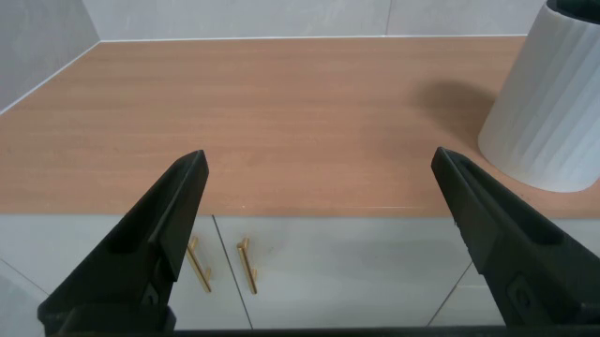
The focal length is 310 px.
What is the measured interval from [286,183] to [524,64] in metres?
0.335

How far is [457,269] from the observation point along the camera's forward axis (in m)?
0.528

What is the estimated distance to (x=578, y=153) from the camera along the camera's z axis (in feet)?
1.186

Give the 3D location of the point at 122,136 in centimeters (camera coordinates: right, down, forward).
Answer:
(-30.0, -6.0, 51.0)

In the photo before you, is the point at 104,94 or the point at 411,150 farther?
the point at 104,94

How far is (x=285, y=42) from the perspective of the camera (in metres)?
0.801

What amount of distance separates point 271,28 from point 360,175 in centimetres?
56.0

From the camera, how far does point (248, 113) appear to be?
21.72 inches

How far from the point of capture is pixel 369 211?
1.288 ft

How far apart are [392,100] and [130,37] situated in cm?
71.7

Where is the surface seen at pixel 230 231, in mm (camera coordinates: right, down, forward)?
(-97, 84, 422)

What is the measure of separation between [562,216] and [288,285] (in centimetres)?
43.6

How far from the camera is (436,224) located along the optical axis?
41.5 cm

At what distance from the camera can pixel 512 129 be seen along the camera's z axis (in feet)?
1.307

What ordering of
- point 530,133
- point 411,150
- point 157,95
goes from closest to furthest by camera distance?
point 530,133
point 411,150
point 157,95

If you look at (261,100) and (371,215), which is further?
(261,100)

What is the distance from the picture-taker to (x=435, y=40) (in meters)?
0.806
